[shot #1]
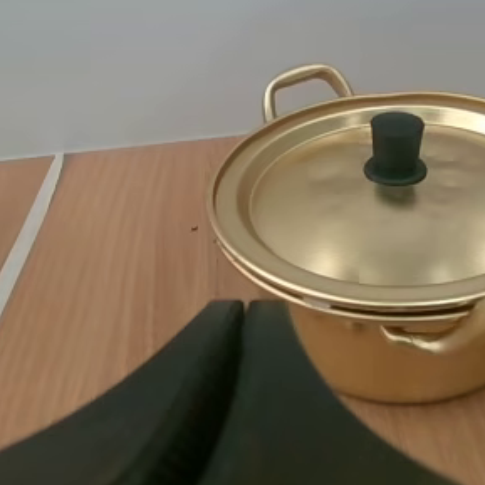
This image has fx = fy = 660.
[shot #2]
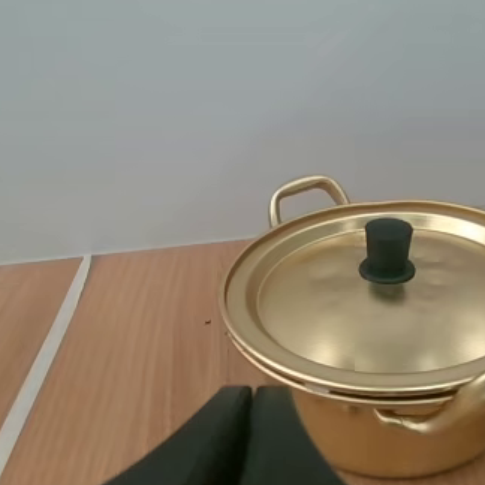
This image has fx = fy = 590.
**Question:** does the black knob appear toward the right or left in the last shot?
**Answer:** right

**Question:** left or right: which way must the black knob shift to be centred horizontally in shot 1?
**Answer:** left

